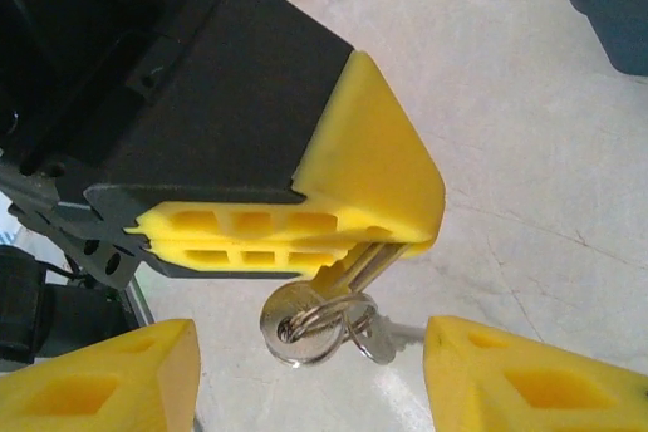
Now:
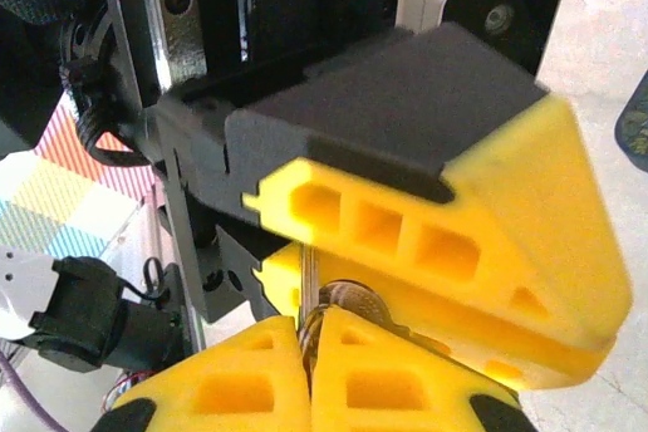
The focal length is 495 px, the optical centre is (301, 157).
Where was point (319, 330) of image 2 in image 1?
moved
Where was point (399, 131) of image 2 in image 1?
moved
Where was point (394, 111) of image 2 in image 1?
moved
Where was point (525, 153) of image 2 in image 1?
moved
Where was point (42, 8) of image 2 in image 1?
moved
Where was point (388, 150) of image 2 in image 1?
moved
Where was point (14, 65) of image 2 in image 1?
out of view
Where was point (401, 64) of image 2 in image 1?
moved
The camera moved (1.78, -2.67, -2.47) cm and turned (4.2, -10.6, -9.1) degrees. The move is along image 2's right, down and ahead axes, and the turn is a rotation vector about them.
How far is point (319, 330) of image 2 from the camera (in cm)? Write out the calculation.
Match in image 1: it moved, so can't triangulate
Depth by eye ≈ 8.2 cm
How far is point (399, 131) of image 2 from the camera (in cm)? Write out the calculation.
Match in image 1: it moved, so can't triangulate
Depth by eye ≈ 7.6 cm
